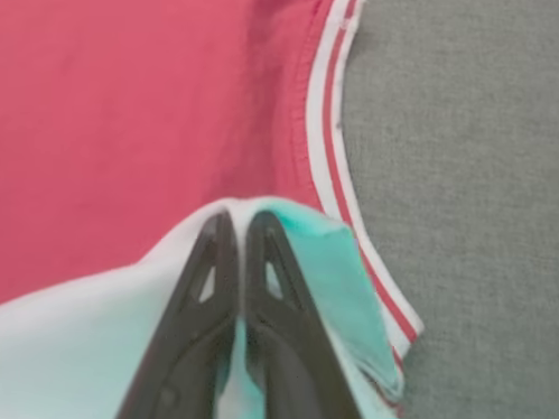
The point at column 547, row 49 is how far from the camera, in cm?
Approximately 25.9 cm
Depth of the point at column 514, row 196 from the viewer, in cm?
Approximately 22.3 cm
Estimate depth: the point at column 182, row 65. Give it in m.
Approximately 0.252 m
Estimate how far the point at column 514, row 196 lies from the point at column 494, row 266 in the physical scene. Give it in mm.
Approximately 31 mm
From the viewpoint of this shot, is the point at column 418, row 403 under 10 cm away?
No
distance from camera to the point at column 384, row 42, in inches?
Approximately 10.3 in
